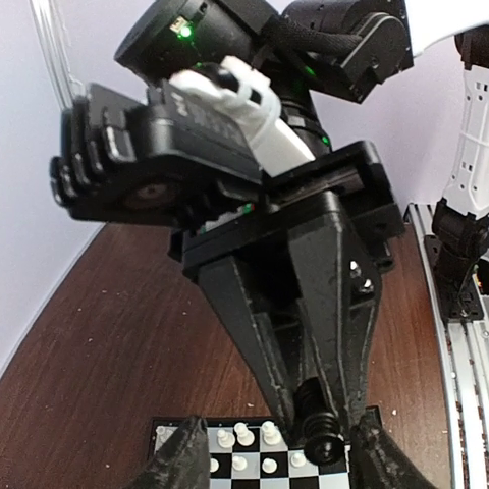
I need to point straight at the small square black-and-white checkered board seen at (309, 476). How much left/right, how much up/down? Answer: 3.3 cm right, 25.9 cm down
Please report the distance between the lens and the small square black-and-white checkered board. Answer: 31.5 cm
